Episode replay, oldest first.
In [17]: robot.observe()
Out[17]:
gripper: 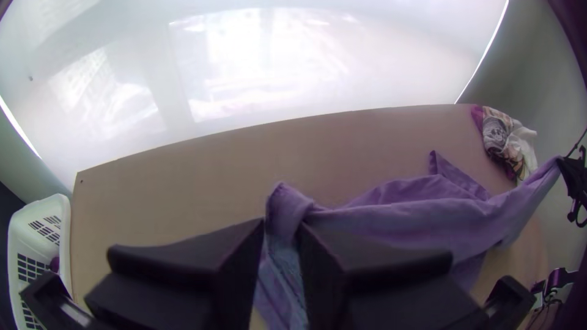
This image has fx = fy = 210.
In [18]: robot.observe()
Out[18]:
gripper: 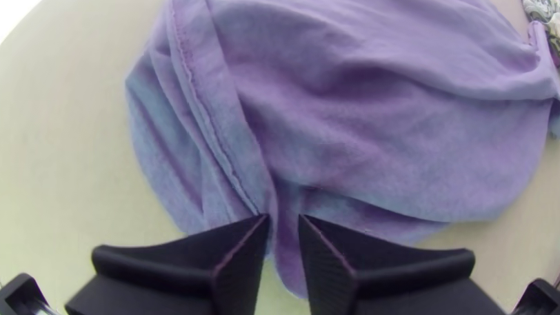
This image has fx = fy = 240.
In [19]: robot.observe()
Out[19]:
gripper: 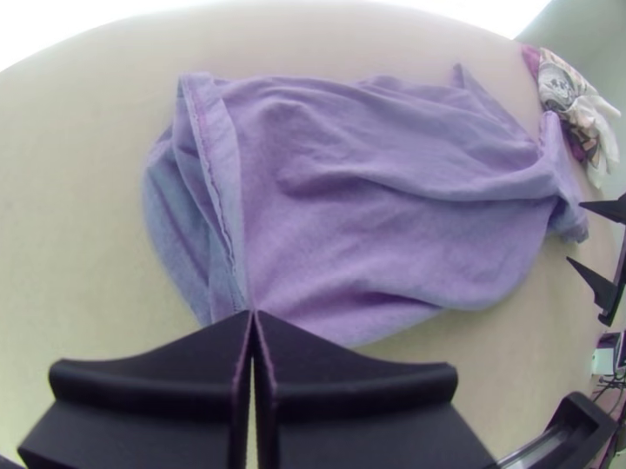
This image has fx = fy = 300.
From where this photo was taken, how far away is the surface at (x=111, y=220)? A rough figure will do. 17 cm
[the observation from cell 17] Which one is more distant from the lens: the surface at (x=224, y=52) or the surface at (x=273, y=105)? The surface at (x=273, y=105)
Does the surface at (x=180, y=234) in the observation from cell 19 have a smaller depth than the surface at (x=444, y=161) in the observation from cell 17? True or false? True
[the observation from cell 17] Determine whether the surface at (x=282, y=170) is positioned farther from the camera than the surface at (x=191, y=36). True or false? False
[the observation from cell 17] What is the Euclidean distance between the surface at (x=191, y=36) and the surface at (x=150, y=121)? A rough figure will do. 27 cm
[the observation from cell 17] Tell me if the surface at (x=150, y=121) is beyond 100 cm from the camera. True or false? False
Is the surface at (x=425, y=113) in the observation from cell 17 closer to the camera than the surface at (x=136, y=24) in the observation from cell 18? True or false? False
